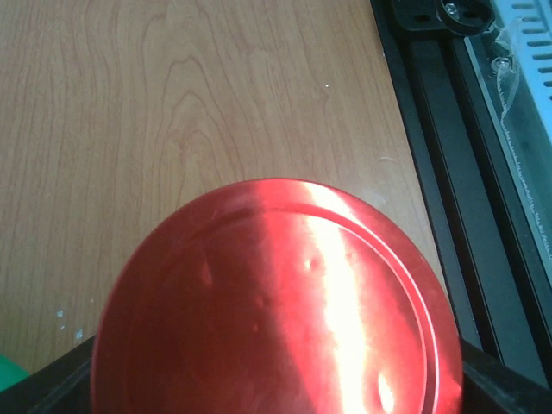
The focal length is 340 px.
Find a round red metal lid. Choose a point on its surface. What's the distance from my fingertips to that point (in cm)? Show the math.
Where the fingertips would meet: at (275, 330), depth ≈ 9.5 cm
Round red metal lid: at (277, 297), depth ≈ 6.5 cm
Ahead = object depth − fingertip depth = 6.5 − 9.5 = -3.0 cm
Right of the fingertips ≈ 0.0 cm
Down from the fingertips ≈ -1.7 cm
Straight-line distance = √(ahead² + right² + down²) = √((-3.0)² + 0.0² + (-1.7)²) = 3.4 cm
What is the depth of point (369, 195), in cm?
19.9
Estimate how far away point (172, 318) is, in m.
0.063
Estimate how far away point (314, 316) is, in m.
0.064
